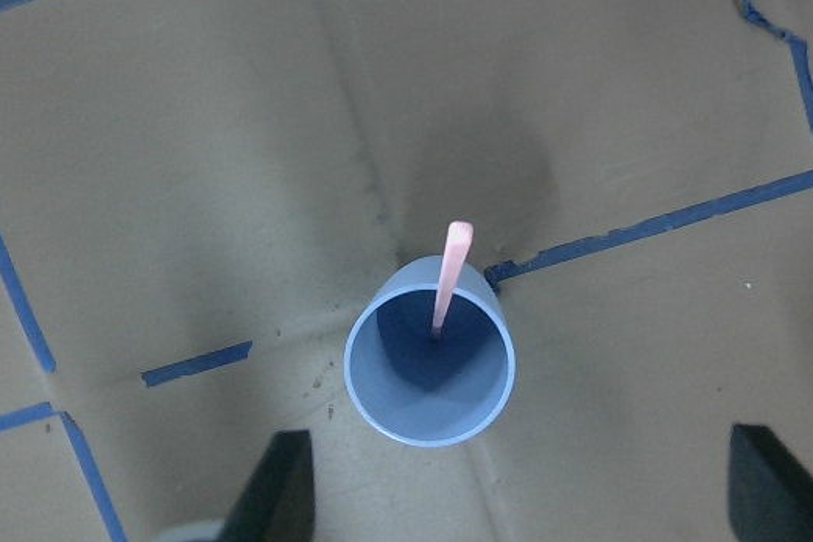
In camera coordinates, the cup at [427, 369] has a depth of 400 mm.
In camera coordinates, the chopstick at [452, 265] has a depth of 327 mm.
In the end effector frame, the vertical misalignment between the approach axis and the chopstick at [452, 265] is 7 mm up.
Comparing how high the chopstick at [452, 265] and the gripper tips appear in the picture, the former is higher.
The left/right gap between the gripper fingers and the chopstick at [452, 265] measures 18 mm to the left.
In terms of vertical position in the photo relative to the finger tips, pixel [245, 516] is further down.
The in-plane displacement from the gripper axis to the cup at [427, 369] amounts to 33 mm to the left and 65 mm down.
